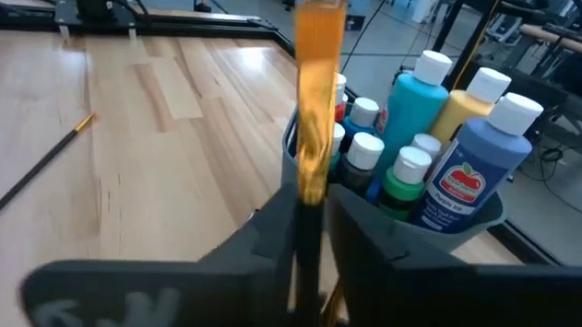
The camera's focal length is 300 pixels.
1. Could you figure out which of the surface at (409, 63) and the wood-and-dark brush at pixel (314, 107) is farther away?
the surface at (409, 63)
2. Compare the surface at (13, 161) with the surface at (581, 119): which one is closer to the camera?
the surface at (13, 161)
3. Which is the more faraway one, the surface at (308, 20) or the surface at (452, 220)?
the surface at (452, 220)
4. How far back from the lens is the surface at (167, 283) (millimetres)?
34 mm
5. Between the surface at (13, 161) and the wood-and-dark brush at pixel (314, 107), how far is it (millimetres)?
340 mm
